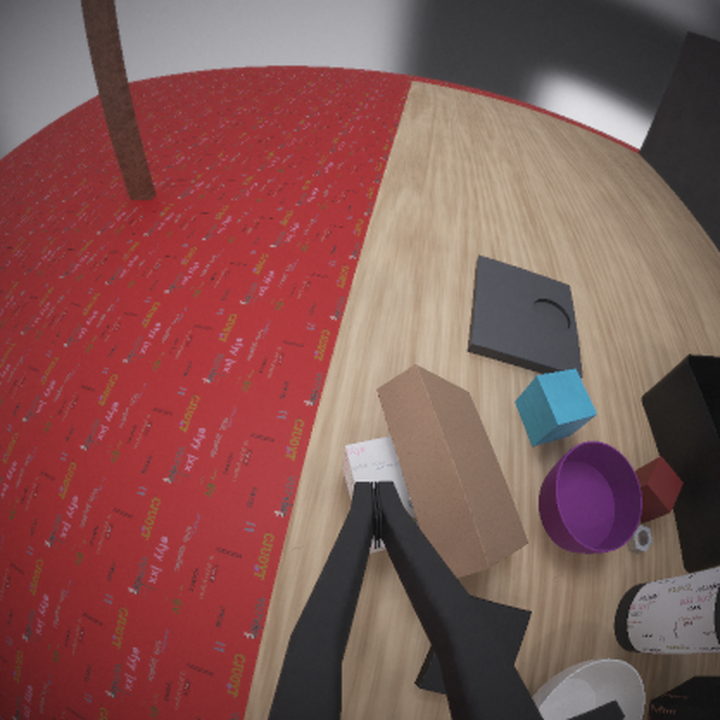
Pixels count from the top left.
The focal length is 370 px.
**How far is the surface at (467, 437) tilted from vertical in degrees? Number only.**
45

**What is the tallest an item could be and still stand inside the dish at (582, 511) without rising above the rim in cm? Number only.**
3

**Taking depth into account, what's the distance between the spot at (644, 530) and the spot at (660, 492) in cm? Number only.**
3

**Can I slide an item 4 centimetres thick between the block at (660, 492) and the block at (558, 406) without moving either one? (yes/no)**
yes

